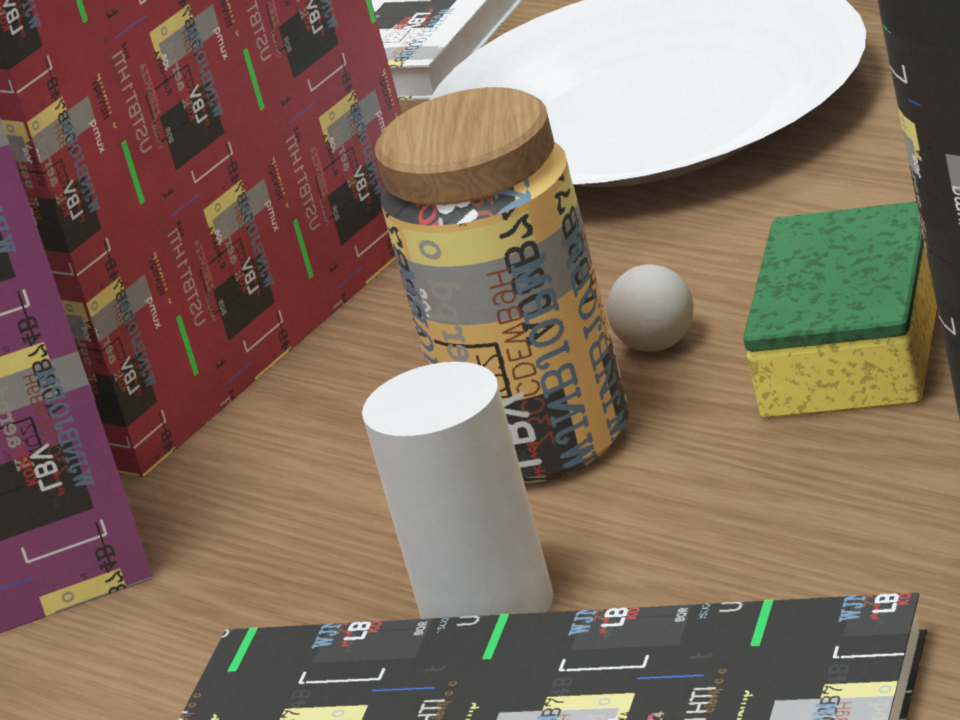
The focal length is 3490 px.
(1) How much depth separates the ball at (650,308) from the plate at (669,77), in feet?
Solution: 0.7
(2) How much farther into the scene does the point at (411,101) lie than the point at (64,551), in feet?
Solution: 1.0
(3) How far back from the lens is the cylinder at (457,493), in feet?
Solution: 3.6
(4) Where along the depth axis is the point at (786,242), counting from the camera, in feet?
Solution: 4.0
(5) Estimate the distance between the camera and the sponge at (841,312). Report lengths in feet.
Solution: 3.9
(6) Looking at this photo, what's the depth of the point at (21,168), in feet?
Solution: 4.0
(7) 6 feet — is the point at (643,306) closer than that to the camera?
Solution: Yes.
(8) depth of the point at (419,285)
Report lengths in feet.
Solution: 3.8
